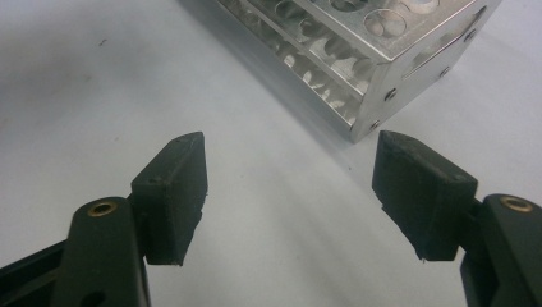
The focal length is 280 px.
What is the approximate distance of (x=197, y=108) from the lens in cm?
20.4

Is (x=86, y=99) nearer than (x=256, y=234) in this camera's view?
No

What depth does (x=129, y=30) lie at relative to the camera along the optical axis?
9.70 inches

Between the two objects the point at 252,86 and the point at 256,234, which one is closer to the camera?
the point at 256,234

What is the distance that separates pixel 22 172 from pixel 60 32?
13.9cm

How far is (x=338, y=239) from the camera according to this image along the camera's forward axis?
0.512 feet

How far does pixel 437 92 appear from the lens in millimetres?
196

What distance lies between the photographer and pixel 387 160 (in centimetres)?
9.6

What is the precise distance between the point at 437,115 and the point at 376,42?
3.81 inches

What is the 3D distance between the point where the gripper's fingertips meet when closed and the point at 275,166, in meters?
0.067

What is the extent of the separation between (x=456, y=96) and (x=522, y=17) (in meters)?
0.103

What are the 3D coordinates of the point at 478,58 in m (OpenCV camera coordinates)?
(0.156, -0.072, 0.207)

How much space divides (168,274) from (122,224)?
0.106 m

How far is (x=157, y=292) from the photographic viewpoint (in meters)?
0.149

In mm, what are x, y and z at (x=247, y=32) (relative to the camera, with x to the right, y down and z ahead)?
(-20, -103, 237)

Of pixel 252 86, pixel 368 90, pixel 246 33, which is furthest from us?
pixel 246 33

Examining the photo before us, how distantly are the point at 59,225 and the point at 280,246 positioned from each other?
0.136 m

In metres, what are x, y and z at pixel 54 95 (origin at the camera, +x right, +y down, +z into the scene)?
(-0.170, -0.046, 0.217)

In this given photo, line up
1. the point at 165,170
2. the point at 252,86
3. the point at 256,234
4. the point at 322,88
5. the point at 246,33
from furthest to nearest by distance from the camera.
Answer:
1. the point at 246,33
2. the point at 252,86
3. the point at 322,88
4. the point at 256,234
5. the point at 165,170

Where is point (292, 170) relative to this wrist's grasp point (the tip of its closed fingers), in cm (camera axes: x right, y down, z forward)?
(0.5, 0.5, 6.5)

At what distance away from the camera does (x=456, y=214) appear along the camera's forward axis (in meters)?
0.072

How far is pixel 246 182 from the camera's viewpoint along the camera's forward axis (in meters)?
0.175

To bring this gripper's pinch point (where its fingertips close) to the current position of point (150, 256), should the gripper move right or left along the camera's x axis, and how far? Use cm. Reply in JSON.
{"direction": "left", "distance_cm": 4.1}

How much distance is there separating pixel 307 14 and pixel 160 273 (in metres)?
0.175

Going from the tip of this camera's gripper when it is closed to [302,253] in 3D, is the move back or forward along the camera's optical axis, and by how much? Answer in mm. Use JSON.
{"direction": "forward", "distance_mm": 42}

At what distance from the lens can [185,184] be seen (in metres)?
0.081

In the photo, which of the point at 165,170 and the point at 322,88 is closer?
the point at 165,170
